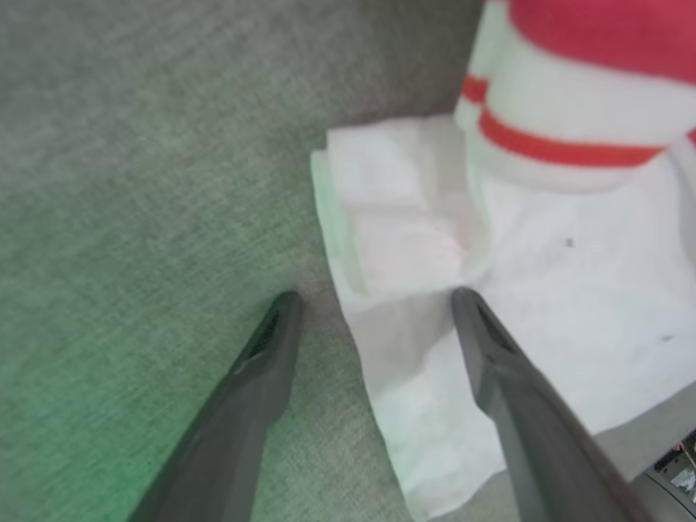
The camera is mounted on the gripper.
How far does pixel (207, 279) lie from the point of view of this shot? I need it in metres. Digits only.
0.08
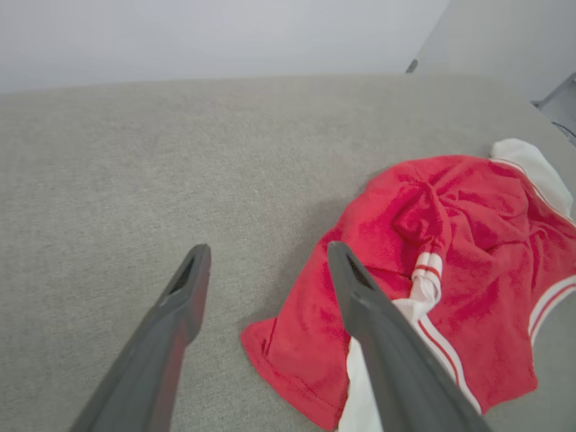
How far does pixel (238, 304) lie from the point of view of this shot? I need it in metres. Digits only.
0.23
